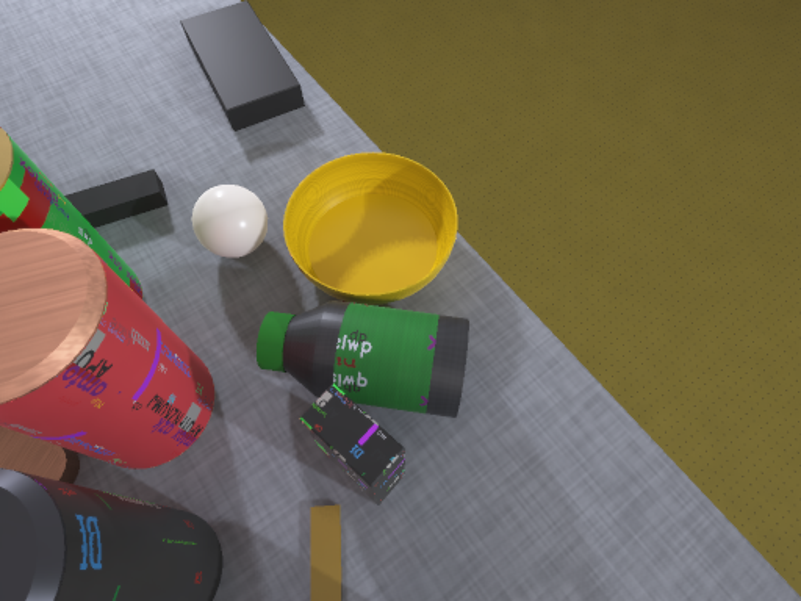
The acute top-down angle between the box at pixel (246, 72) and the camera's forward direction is 28 deg.
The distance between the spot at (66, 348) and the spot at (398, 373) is 129 mm.
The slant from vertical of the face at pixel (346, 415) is 90 deg.
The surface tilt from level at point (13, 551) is 0 deg.
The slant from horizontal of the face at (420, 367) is 26 deg.
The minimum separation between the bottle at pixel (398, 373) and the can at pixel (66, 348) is 29 mm.
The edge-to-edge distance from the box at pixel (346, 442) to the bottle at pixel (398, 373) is 6 mm.
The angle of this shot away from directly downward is 27 deg.
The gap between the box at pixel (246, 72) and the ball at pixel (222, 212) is 73 mm.
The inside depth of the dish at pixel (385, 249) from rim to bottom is 28 mm.
